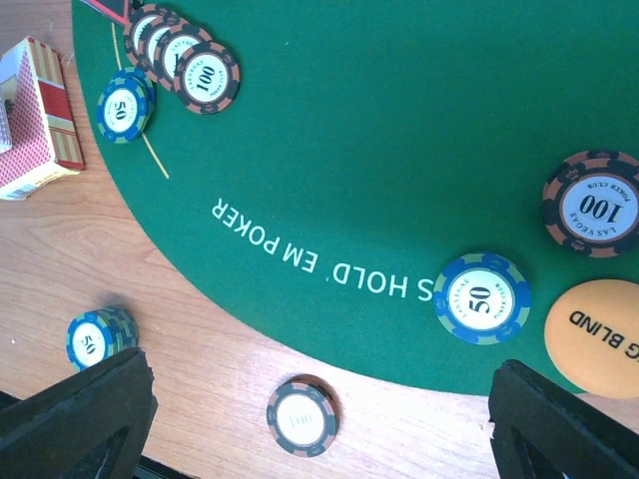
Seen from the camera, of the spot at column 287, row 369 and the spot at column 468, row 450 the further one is the spot at column 287, row 369.
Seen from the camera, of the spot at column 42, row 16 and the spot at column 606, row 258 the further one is the spot at column 42, row 16.
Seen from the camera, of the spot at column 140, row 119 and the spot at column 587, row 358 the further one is the spot at column 140, row 119.
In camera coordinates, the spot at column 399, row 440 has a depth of 0.195 meters.
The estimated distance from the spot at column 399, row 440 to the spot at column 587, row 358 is 0.094 meters.
